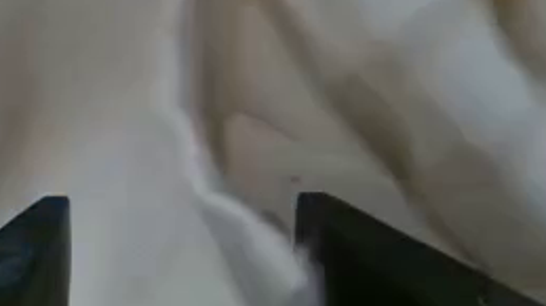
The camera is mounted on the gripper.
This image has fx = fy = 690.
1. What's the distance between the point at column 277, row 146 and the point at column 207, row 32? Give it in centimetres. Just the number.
3.5
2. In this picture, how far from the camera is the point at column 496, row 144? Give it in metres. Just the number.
0.145
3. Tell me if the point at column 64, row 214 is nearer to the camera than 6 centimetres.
No.
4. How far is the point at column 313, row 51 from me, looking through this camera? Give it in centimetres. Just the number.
16.6
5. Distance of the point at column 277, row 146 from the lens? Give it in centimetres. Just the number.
16.6
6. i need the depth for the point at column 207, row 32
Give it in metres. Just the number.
0.174
